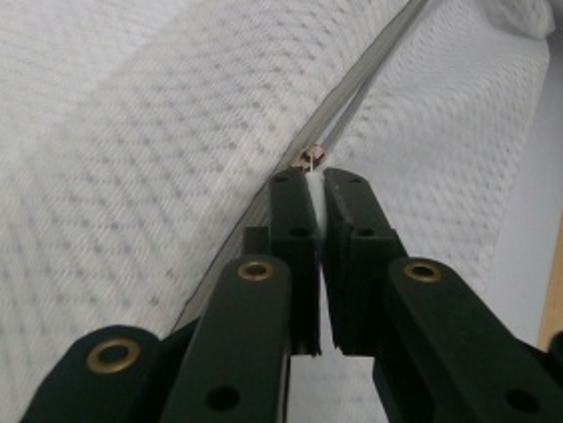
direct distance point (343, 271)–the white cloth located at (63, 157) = 0.11 metres
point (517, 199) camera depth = 0.21 metres
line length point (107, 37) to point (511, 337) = 0.18 metres
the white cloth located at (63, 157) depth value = 0.15 metres
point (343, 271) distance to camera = 0.08 metres
